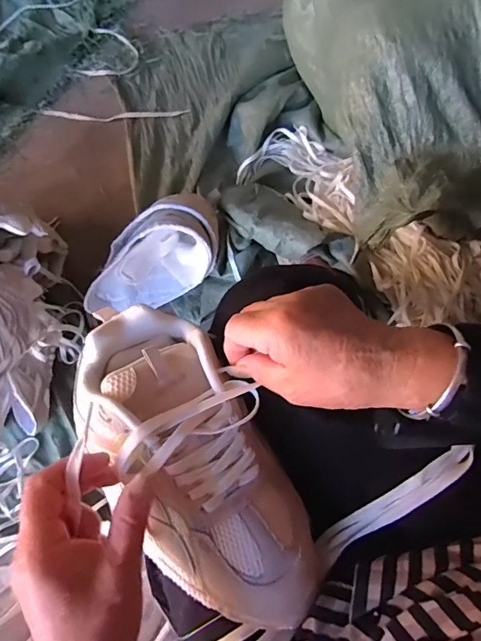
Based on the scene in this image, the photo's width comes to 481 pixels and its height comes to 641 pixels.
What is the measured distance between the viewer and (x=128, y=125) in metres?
0.89

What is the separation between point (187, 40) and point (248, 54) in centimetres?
13.7

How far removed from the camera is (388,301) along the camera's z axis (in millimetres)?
701

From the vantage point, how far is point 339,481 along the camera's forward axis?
34.2 centimetres

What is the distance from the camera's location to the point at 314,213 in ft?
2.43

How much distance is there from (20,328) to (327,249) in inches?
18.65

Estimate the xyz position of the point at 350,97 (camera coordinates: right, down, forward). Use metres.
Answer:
(0.139, -0.282, 0.548)

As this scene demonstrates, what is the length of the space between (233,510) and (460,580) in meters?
0.16

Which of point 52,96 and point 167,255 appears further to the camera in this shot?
point 52,96

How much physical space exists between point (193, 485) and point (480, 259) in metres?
0.64

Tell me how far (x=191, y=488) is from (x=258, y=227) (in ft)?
1.61

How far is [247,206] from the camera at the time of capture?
0.73 meters

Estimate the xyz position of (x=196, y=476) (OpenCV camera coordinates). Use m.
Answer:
(-0.031, 0.109, 0.300)

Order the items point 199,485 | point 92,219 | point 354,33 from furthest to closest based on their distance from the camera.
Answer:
point 92,219 → point 354,33 → point 199,485

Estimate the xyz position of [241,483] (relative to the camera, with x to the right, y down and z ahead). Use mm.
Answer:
(1, 117, 310)

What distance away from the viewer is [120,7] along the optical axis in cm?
96.6

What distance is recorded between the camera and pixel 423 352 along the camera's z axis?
256mm

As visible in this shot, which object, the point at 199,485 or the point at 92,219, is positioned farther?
the point at 92,219

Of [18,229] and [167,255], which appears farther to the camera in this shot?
[167,255]

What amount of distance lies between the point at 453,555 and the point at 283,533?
0.397 feet

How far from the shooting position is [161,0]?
1.11 meters

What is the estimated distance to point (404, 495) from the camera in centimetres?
33.2

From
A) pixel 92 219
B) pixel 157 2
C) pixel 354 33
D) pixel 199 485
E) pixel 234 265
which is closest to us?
pixel 199 485
